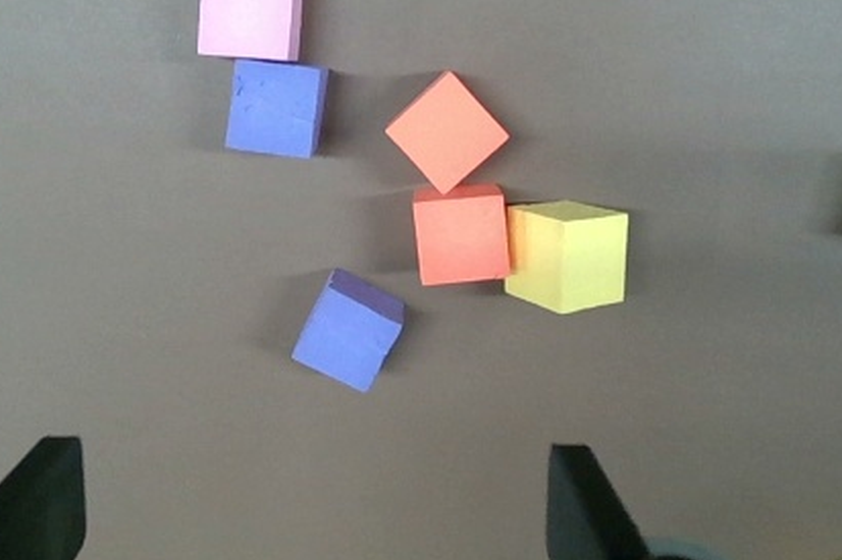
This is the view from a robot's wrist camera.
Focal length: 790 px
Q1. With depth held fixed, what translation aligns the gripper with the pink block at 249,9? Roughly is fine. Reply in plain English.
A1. The move is 69 millimetres to the left and 148 millimetres up.

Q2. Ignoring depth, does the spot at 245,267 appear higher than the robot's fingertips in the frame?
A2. Yes.

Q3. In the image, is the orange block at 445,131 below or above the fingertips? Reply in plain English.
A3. The orange block at 445,131 appears above the fingertips in the image.

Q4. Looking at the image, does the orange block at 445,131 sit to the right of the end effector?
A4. yes

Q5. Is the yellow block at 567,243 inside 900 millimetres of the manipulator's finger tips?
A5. yes

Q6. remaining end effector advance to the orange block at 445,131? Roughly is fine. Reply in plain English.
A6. 376 millimetres ahead.

